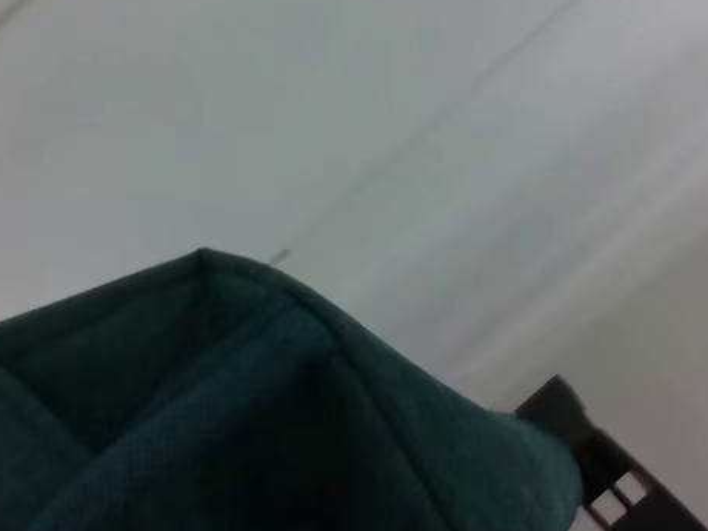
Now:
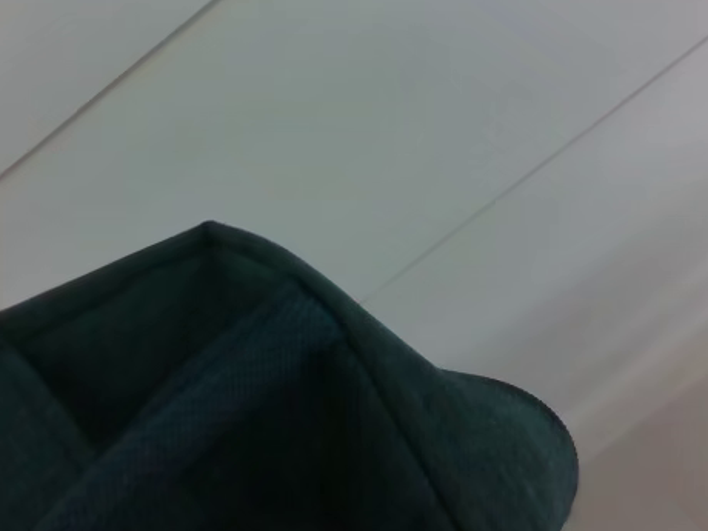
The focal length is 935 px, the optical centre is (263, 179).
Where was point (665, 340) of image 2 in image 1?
[600, 258]
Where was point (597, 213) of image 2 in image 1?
[529, 140]
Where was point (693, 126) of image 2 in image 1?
[623, 47]
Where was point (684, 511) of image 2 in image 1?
[622, 419]
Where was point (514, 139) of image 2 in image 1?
[441, 72]
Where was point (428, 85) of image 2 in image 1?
[346, 22]
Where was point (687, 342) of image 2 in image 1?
[621, 257]
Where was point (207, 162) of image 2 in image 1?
[109, 118]
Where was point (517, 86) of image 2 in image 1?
[441, 18]
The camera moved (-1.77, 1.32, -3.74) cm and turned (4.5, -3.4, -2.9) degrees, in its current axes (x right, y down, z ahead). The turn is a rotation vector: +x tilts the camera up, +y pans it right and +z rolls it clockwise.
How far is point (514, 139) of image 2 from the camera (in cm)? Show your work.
Same point in image 1: (441, 72)
Lens distortion: small
With the camera's turn undone = (441, 72) rotated by (-4.5, 3.4, 2.9) degrees = (501, 156)
Shift in y = 156 - 139 = 17 px
Pixels from centre = 156 - 179 = -23 px
Depth = (focal length * move down - pixels from centre * move ahead) / shift = (935 * 1.32 - (-23) * (-3.74)) / 17 = (1234.2 - 86.02) / 17 = 1148.18 / 17 = 67.5 cm
